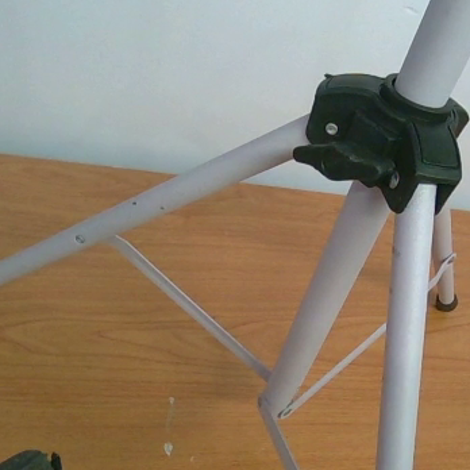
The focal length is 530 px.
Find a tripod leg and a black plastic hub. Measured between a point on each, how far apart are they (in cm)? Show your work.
Tripod leg: at (409, 276), depth ≈ 17.8 cm
Black plastic hub: at (390, 143), depth ≈ 17.1 cm
Offset in the image plane ≈ 4.3 cm
Depth offset = 17.8 - 17.1 = 0.7 cm
Straight-line distance = sqrt(offset in the image plane^2 + depth offset^2) = sqrt(4.3^2 + 0.7^2) = 4.4 cm
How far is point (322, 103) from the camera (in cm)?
18.3
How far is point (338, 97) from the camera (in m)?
0.179
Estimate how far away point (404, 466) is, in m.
0.184
